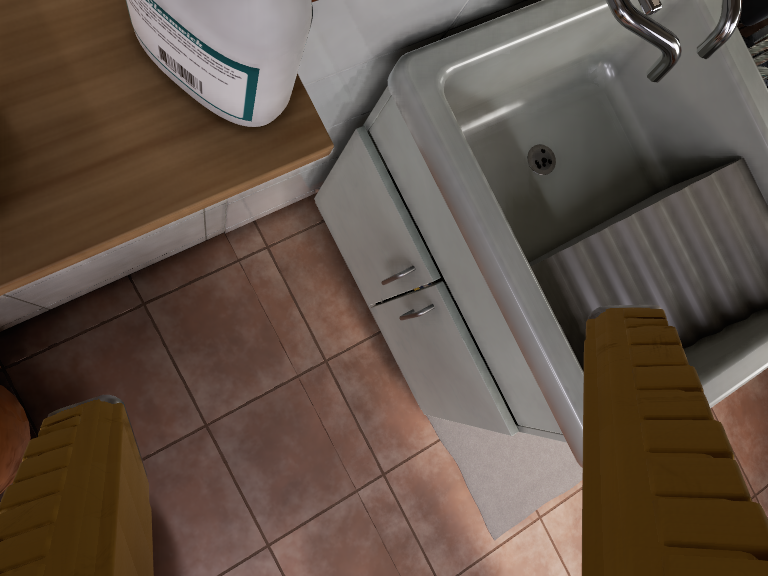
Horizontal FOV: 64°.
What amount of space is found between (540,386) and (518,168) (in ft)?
1.441

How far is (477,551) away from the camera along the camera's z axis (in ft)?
5.496

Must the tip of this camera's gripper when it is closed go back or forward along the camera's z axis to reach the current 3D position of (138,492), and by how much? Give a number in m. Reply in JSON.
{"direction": "back", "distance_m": 0.026}

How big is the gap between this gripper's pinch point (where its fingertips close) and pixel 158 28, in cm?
25.1

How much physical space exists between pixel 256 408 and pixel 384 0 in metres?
1.113

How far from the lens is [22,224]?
1.139 ft

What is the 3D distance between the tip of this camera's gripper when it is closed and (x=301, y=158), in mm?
259

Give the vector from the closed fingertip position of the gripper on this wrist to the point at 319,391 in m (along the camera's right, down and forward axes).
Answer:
(-0.164, 0.243, 1.446)

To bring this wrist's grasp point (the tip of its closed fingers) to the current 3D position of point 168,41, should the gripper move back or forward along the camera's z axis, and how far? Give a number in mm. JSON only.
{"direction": "forward", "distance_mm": 158}

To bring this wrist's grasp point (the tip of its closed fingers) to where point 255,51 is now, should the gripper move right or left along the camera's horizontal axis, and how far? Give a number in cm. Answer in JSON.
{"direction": "left", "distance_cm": 5.5}

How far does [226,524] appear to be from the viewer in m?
1.514

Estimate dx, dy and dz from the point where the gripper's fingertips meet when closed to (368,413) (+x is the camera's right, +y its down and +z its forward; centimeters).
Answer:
(-3.5, 30.6, 147.4)

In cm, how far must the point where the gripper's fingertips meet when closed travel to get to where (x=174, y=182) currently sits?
25.6

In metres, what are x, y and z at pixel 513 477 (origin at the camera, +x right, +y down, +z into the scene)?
(0.364, 0.533, 1.725)

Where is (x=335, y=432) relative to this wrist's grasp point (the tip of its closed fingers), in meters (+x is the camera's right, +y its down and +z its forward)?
(-0.121, 0.350, 1.445)

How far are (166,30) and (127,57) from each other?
0.075 m

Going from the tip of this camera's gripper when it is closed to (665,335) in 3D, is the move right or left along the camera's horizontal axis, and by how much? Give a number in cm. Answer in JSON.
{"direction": "right", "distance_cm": 6.7}

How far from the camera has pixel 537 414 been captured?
40.57 inches

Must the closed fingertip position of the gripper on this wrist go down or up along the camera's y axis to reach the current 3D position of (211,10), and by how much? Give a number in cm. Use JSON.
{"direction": "up", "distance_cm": 15.4}

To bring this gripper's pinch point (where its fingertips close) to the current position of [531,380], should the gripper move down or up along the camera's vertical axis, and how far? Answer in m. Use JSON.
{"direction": "down", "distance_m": 0.120}
